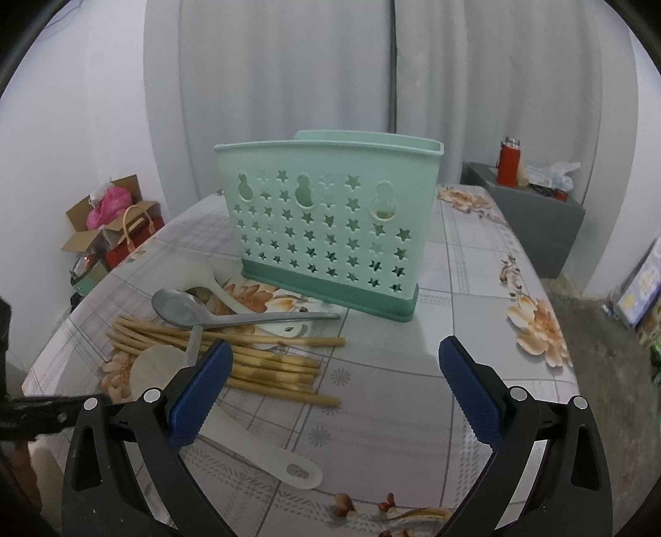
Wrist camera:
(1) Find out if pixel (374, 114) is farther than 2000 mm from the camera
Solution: No
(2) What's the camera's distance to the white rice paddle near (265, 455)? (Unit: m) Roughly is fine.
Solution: Approx. 0.11 m
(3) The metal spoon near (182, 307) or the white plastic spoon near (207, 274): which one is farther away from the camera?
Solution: The white plastic spoon
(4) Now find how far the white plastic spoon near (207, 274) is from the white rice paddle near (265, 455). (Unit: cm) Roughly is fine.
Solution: Approx. 18 cm
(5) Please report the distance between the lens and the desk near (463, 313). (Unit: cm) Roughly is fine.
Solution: Approx. 19 cm
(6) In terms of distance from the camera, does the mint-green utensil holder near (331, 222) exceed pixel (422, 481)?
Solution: Yes
